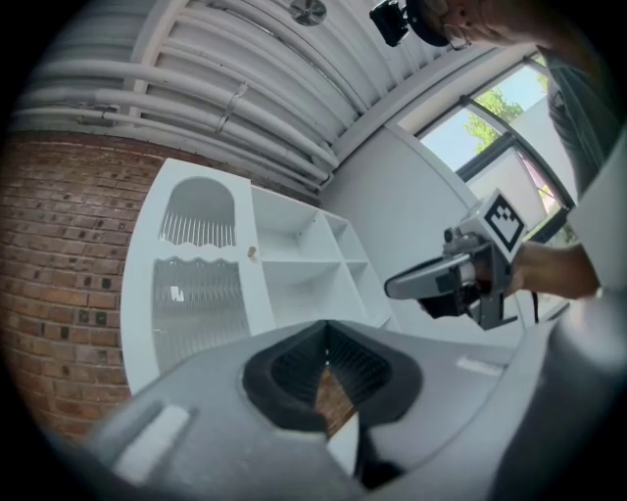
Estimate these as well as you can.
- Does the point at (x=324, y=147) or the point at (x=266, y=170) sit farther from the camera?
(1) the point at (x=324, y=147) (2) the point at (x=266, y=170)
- 1
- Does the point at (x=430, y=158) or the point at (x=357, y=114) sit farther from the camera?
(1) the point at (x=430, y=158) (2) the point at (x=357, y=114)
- 2
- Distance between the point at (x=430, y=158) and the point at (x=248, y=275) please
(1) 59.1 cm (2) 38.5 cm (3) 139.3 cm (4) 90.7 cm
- 3
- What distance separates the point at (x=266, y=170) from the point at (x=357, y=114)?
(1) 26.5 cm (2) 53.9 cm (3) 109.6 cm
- 3
